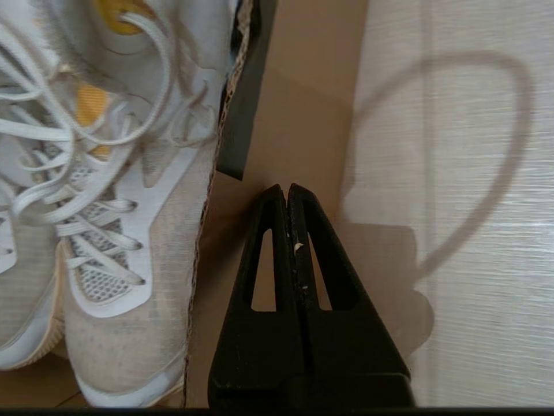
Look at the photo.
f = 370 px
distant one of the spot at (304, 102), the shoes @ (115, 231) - The spot at (304, 102)
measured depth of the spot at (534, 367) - 7.7in
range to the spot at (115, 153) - 4.5in
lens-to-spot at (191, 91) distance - 4.4in
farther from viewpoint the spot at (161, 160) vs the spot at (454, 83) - The spot at (454, 83)
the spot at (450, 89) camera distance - 7.8in
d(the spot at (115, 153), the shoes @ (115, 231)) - 1.2in
